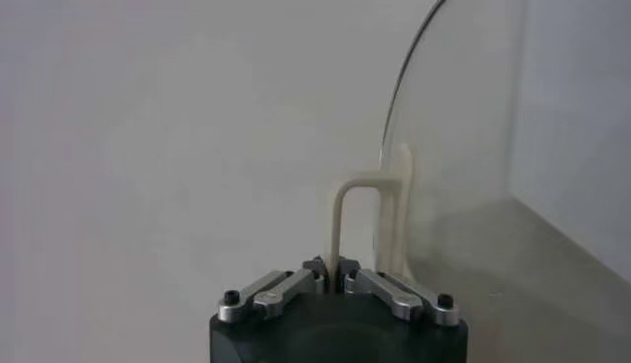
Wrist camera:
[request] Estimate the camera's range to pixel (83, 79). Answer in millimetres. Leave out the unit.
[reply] 479
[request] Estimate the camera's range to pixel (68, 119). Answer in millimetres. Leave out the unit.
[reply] 502
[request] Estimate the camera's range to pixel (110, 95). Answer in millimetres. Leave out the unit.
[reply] 483
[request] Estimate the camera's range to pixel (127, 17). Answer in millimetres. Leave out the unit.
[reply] 445
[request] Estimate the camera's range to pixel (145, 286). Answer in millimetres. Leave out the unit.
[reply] 531
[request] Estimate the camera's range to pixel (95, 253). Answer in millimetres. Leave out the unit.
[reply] 529
